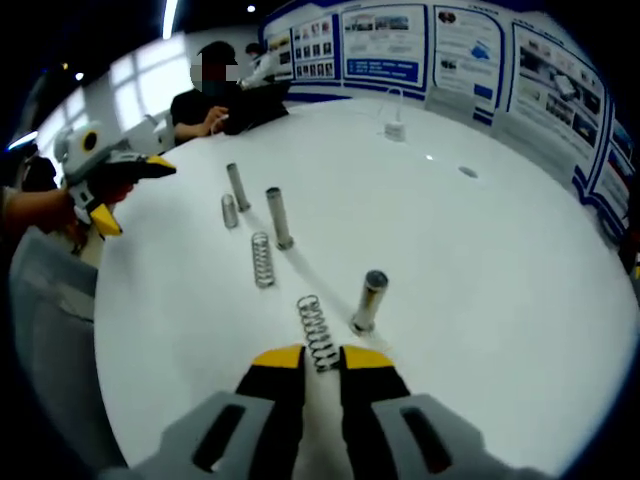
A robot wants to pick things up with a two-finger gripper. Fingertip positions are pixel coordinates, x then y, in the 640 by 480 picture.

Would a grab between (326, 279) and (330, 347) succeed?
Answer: No

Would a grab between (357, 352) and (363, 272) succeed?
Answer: Yes

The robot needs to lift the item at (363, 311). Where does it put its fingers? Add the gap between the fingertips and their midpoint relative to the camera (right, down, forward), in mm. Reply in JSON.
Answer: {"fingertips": [[362, 273], [372, 351]], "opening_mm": 50, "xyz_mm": [25, 35, 115]}

